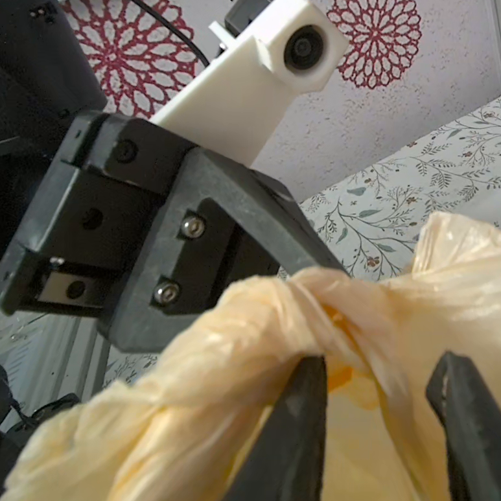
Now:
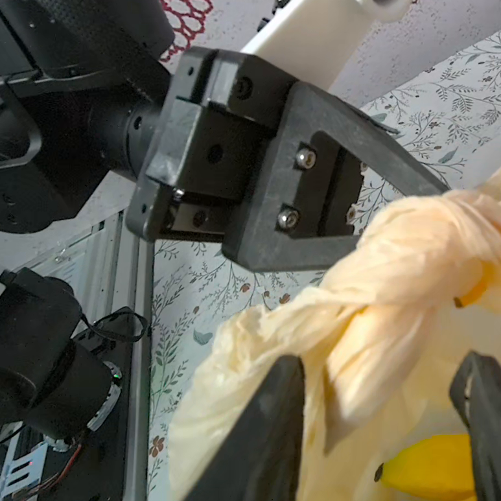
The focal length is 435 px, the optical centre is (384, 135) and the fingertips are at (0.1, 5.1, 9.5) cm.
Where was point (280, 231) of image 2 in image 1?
[154, 306]
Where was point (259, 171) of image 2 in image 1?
[144, 240]
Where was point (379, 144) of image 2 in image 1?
[265, 213]
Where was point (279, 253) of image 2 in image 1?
[149, 331]
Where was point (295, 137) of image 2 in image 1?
[183, 204]
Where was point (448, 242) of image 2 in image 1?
[265, 331]
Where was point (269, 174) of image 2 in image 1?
[152, 243]
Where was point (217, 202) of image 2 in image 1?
[97, 272]
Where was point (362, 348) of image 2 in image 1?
[147, 455]
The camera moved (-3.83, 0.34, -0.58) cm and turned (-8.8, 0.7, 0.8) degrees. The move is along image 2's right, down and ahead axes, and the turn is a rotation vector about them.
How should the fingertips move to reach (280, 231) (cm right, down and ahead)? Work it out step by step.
In image 1: (154, 306)
Lens distortion: small
With the camera's turn undone = (154, 306) rotated by (8.8, -0.7, -0.8) degrees = (160, 237)
Disparity in x = 160 - 280 = -120 px
Pixels from centre = 160 - 384 = -224 px
Depth = (focal length * move right - pixels from centre * move ahead) / disparity = (435 * (-3.83) - (-224) * (-0.58)) / (-120) = (-1666.05 - 129.92) / (-120) = -1795.97 / (-120) = 15.0 cm
Right of the camera: about -3.6 cm
Down from the camera: about 3.1 cm
From the fingertips = (right, down, depth) - fingertips = (-3.6, 3.1, 15.0) - (0.1, 5.1, 9.5) = (-3.7, -2.0, 5.5) cm
Between the fingers? no
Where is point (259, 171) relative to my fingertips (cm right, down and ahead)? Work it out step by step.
In image 1: (144, 240)
Lens distortion: small
With the camera's turn undone = (144, 240) rotated by (8.8, -0.7, -0.8) degrees = (144, 175)
Disparity in x = 144 - 259 = -115 px
Pixels from centre = 144 - 384 = -240 px
Depth = (focal length * move right - pixels from centre * move ahead) / disparity = (435 * (-3.83) - (-240) * (-0.58)) / (-115) = (-1666.05 - 139.2) / (-115) = -1805.25 / (-115) = 15.7 cm
Right of the camera = (x - centre x) * depth / focal length = (259 - 384) * 15.7 / 435 = -4.5 cm
Down from the camera = (y - centre y) * depth / focal length = (171 - 135) * 15.7 / 435 = 1.3 cm
From the fingertips = (right, down, depth) - fingertips = (-4.5, 1.3, 15.7) - (0.1, 5.1, 9.5) = (-4.6, -3.8, 6.2) cm
Between the fingers? no
